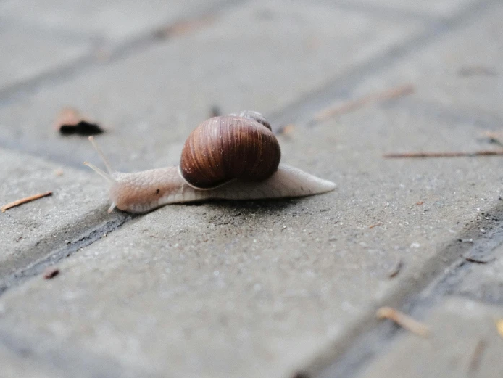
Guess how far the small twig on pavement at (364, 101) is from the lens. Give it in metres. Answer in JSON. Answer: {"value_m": 0.442}
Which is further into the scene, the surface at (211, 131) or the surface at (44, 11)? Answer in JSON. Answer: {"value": "surface at (44, 11)"}
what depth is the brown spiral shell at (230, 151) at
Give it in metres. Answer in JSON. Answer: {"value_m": 0.366}
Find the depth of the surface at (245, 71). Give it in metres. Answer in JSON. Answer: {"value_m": 0.481}
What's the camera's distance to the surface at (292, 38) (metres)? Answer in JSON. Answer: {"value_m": 0.517}
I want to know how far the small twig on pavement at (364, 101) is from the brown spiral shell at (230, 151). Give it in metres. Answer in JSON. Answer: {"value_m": 0.100}
